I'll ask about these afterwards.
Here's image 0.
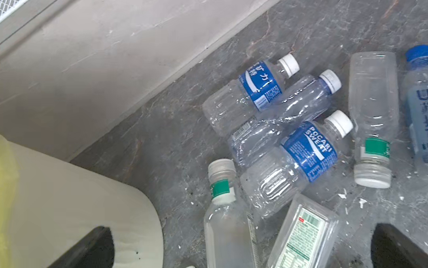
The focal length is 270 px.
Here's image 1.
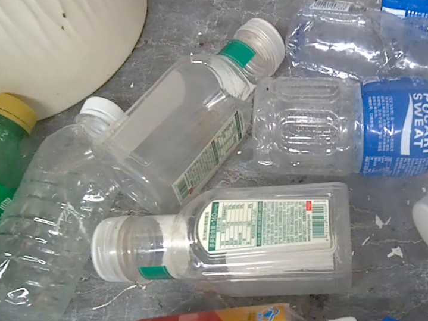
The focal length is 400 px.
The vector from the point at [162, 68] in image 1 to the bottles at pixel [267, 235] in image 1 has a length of 0.22 meters.
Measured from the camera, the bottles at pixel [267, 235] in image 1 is 0.23 meters away.
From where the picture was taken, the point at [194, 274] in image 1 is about 0.24 meters away.
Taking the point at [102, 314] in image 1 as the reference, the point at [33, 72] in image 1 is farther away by 0.07 meters.
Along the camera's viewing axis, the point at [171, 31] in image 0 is 0.49 meters out.
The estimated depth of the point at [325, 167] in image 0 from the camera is 0.33 meters.
